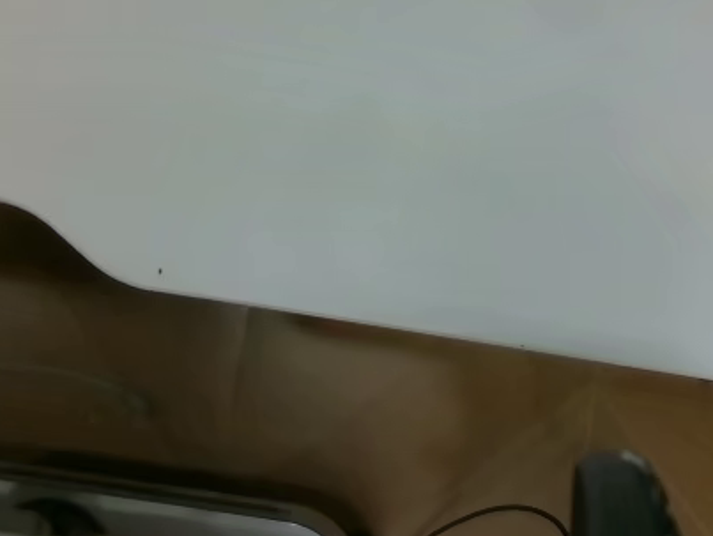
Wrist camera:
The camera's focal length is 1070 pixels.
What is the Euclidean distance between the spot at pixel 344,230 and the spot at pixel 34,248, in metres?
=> roughly 0.936 metres
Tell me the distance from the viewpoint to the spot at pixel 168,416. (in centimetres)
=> Somewhere near 126.7 centimetres.
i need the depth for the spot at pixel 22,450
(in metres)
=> 1.280 metres or so.
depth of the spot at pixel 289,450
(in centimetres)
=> The camera is 125.3 centimetres from the spot at pixel 289,450.
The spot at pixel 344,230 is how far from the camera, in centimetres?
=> I'd estimate 42.6 centimetres.
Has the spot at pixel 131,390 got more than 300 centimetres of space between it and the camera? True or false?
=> False.
